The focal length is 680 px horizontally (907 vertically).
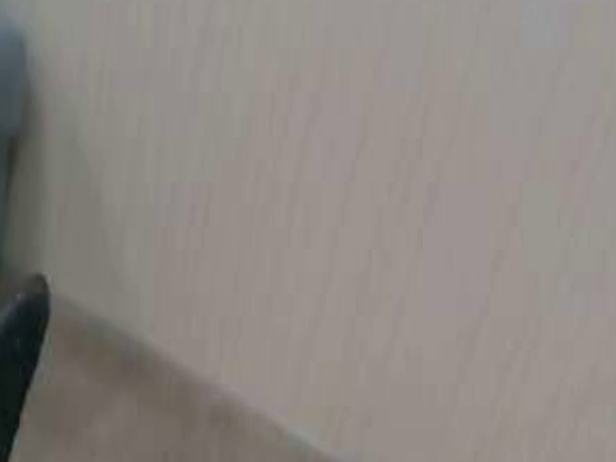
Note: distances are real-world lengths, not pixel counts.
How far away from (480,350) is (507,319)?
0.146 ft

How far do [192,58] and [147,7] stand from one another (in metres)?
0.08

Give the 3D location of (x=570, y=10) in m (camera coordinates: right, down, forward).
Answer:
(0.282, -0.177, 0.751)

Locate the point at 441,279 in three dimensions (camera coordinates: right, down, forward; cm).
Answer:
(16.6, 4.6, 85.1)

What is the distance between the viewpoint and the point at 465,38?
0.79m

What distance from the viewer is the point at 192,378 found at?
98.9 centimetres

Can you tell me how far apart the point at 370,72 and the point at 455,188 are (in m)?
0.15

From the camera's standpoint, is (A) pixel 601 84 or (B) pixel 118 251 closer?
(A) pixel 601 84

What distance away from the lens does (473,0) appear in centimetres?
78.1

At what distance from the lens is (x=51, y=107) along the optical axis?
985 mm

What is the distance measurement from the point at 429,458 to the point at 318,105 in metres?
0.38

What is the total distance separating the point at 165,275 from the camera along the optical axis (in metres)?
0.98

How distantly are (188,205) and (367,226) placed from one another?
25.3 cm

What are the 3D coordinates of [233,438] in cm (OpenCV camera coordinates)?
(-10.1, 21.2, 91.7)

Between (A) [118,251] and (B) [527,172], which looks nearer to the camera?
(B) [527,172]

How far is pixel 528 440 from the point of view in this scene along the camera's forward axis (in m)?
0.85

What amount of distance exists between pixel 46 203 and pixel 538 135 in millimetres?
693

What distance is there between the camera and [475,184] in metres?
0.82

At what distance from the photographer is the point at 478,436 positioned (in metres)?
0.87

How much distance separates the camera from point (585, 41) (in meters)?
0.75
